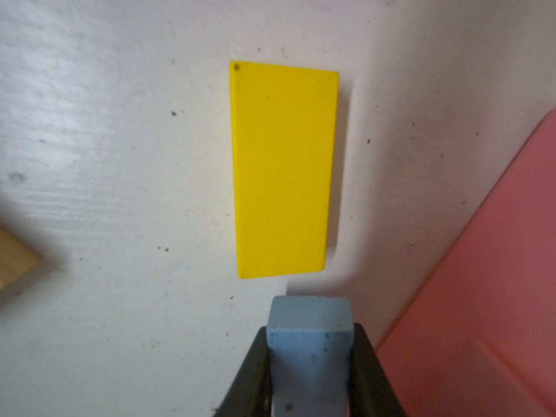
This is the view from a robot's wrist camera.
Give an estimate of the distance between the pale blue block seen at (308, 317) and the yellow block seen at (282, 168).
4.8 cm
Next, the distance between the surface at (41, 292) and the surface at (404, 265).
14.4 cm
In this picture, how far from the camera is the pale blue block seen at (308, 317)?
8.3 cm
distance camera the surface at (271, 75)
6.6 cm
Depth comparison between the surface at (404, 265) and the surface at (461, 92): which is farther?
The surface at (404, 265)
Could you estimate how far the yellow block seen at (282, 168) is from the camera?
7.6 cm
